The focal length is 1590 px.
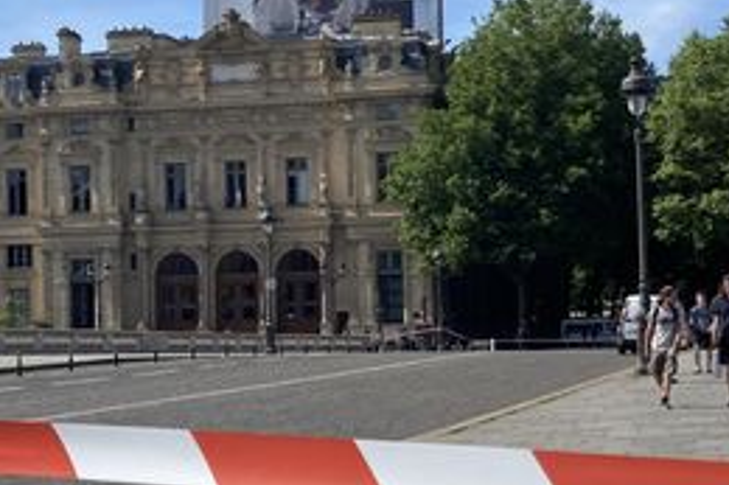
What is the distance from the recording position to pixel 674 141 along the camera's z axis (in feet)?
245

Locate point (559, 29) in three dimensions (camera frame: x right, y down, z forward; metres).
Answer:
(9.12, -9.98, 75.42)

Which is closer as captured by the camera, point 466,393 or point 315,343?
point 466,393

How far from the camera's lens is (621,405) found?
922 inches

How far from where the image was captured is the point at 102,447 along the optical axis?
6782mm

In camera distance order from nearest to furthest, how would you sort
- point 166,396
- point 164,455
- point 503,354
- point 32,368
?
point 164,455 → point 166,396 → point 32,368 → point 503,354

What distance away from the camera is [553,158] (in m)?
72.4

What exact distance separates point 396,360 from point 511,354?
202 inches

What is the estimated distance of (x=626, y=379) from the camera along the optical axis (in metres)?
31.4

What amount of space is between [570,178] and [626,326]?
88.8 ft

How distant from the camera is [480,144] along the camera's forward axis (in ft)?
239

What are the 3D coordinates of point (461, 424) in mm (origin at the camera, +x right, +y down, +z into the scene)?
(1159, 2188, 19104)

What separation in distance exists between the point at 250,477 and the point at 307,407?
18.1 metres

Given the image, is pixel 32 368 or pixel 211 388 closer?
pixel 211 388

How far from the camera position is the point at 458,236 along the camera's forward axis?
72.5 m

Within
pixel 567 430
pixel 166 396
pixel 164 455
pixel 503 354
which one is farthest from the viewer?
pixel 503 354

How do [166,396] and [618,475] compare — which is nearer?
[618,475]

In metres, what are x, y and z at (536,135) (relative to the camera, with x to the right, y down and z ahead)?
(7.80, -4.82, 72.72)

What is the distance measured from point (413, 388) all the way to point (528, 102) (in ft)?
146

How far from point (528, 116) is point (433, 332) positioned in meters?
11.2

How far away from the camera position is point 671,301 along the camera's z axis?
24885 millimetres

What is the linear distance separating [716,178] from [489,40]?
12352mm

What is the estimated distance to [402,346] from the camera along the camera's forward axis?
72527mm
